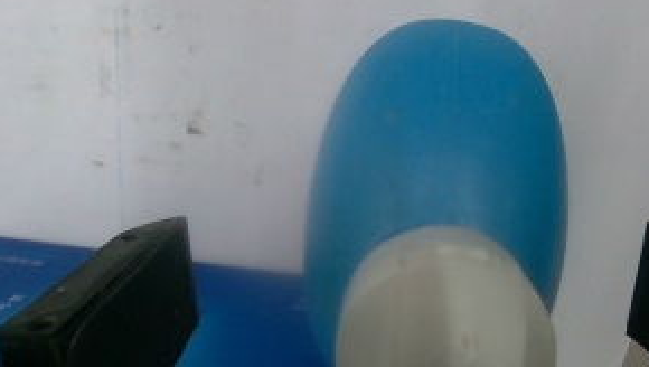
Q: Find the white cap. Give the pixel, then the depth in centimeters. It may not be in the frame, in which case answer 'missing'.
A: 446,339, 6.3cm
